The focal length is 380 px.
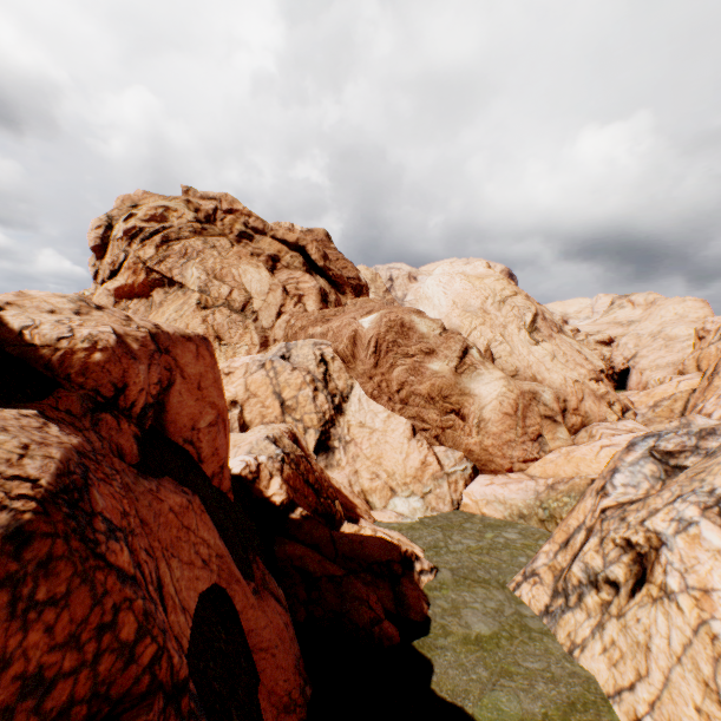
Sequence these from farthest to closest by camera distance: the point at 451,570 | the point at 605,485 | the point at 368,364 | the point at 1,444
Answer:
the point at 368,364 → the point at 451,570 → the point at 605,485 → the point at 1,444

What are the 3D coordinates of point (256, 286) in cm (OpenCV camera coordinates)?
(-1063, -761, 3898)

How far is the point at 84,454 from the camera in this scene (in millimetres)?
3851

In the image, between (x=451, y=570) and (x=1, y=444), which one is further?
(x=451, y=570)

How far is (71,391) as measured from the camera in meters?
5.92

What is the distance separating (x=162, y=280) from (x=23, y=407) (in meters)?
36.8

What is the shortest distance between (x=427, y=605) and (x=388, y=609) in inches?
59.4

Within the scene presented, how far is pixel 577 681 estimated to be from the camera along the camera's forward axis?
10101 mm

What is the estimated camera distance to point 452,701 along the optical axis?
362 inches

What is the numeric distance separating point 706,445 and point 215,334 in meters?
33.8

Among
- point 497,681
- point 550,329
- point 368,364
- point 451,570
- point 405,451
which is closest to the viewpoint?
point 497,681

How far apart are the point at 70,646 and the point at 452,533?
20363 millimetres

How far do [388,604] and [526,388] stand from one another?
20359 mm

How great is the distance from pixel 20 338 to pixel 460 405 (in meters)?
25.3

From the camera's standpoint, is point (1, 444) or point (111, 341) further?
point (111, 341)

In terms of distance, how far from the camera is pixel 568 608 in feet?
39.5

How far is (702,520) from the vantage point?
9.19m

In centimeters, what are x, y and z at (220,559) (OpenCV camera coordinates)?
(-269, 382, 719)

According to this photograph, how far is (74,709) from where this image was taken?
245 cm

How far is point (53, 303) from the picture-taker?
7210 millimetres

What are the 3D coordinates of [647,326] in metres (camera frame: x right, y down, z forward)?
(48.64, -5.77, 63.70)

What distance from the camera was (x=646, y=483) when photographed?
42.2 ft
